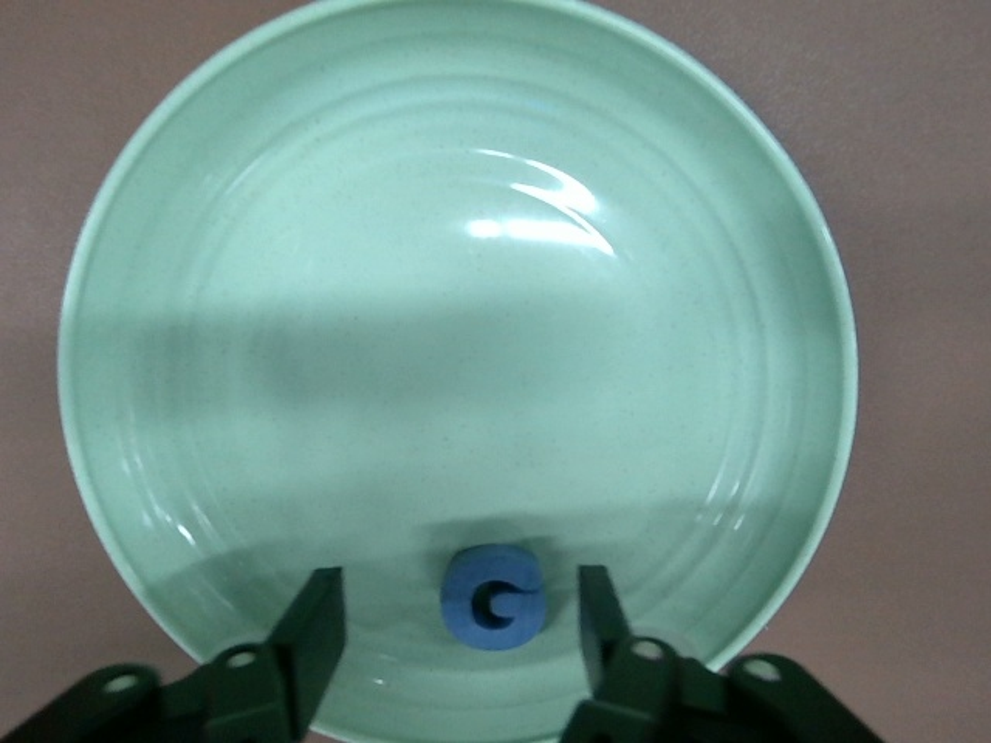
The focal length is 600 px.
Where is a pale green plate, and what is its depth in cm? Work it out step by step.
Pixel: (442, 277)
Opposite edges: (59, 371), (853, 371)
Size in pixels = 853 - 59 = 794 px
True size: about 19.5 cm
Depth = focal length * true size / size in pixels = 600 * 19.5 / 794 = 14.7 cm
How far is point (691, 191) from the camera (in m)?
0.153
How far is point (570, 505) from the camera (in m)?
0.174
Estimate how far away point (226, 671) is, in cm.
10.9
